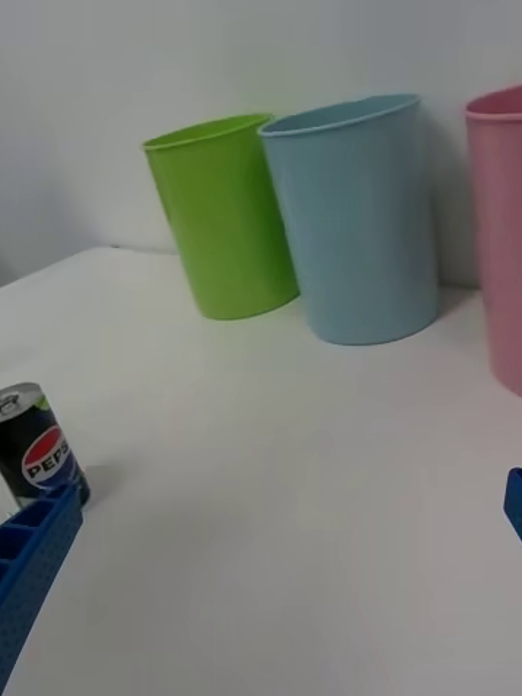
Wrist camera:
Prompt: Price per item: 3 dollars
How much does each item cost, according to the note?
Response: 3 dollars

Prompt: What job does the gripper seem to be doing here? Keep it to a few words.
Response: Probably putting a drink can in a bin

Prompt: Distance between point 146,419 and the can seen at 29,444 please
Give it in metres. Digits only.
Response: 0.153

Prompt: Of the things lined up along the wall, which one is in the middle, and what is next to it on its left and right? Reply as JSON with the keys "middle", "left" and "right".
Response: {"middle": "light blue bin", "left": "green bin", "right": "pink bin"}

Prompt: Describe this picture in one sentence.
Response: A Pepsi can stands on a white surface near a blue gripper, with green, light blue and pink bins along a white wall behind.

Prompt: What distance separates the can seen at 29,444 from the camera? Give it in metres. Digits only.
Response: 0.422

